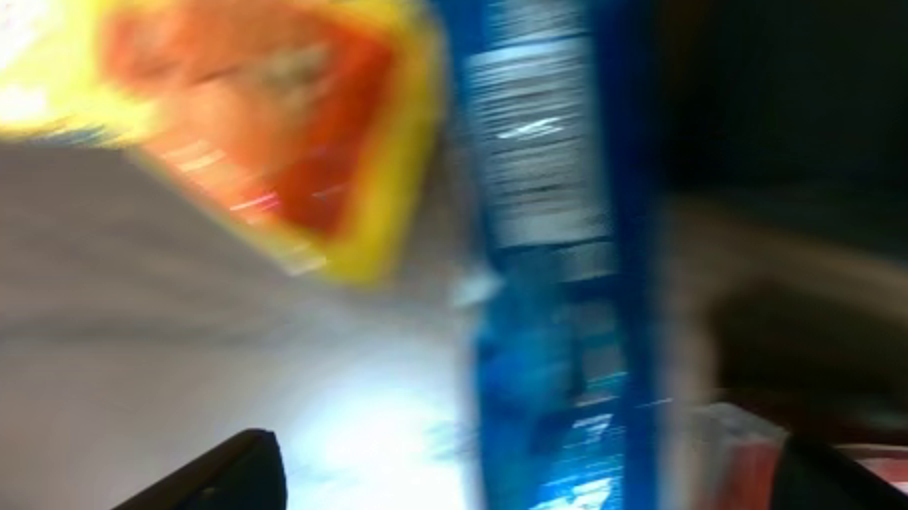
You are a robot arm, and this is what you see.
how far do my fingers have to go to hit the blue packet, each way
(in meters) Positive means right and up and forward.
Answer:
[0.01, 0.06, 0.05]
